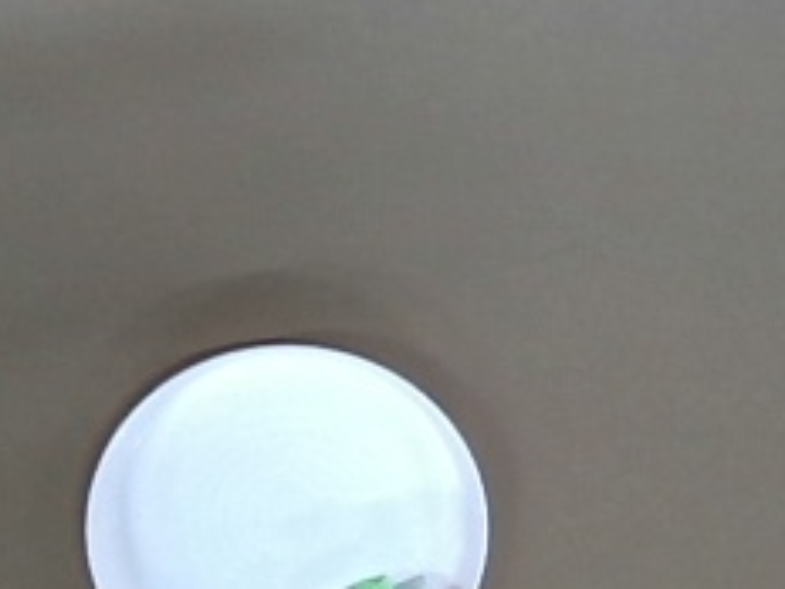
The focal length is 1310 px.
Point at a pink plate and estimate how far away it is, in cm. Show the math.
Location: (285, 522)
Edges: (86, 529), (488, 529)
Size in pixels = 488 - 86 = 402 px
True size ≈ 18.6 cm
Distance from the camera = focal length * true size / size in pixels = 1310 * 18.6 / 402 = 60.6 cm
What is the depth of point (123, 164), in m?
0.578
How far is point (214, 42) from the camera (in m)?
0.567
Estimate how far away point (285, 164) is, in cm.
58.0
